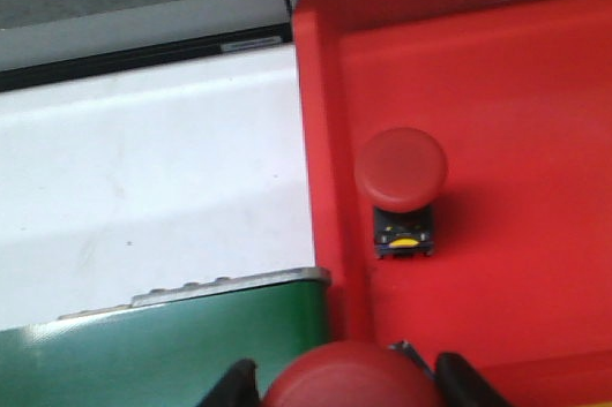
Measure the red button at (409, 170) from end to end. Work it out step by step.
Real size ~ 3.8 cm
Edge pixels: (355, 170), (446, 170)
Apparent size = 446 - 355 = 91 px
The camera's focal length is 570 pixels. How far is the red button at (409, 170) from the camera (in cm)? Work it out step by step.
Distance = focal length * real size / apparent size = 570 * 3.8 / 91 = 23.8 cm
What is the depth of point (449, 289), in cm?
29.1
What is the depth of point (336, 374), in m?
0.096
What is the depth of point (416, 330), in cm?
28.6
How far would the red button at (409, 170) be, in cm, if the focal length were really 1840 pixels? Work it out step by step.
Distance = focal length * real size / apparent size = 1840 * 3.8 / 91 = 76.8 cm
